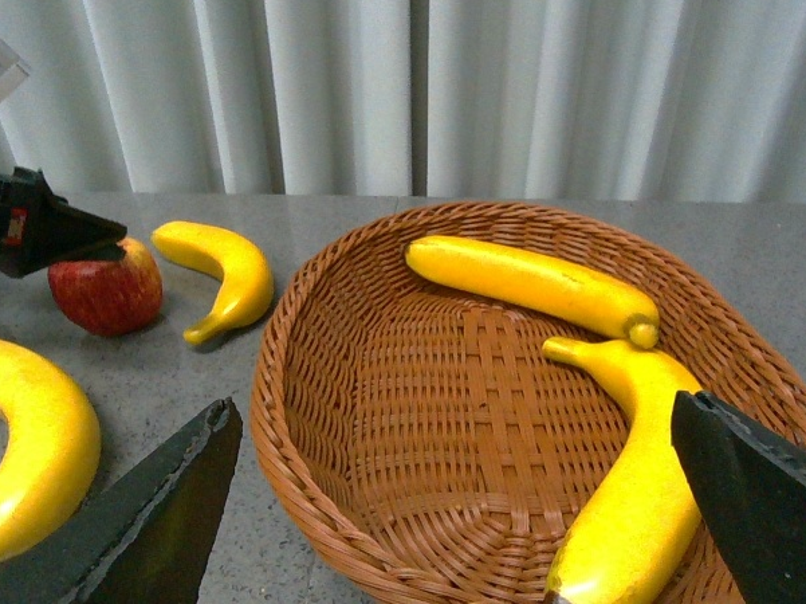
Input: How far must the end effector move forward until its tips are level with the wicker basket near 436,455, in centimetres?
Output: 12.2 cm
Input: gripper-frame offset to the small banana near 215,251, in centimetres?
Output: 16.0 cm to the left, then 12.7 cm down, then 32.4 cm forward
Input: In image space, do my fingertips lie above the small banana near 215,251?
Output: no
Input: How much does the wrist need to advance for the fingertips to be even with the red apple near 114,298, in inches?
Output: 9.3 in
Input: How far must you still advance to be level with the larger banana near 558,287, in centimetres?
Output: 23.6 cm
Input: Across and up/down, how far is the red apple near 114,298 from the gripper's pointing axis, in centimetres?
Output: 20.2 cm to the left, then 11.9 cm down
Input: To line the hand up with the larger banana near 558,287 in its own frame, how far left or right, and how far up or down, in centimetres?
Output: 10.0 cm to the right, then 11.0 cm down
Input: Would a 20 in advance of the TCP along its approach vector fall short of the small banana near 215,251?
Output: no
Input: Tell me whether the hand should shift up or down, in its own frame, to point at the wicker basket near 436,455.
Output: down
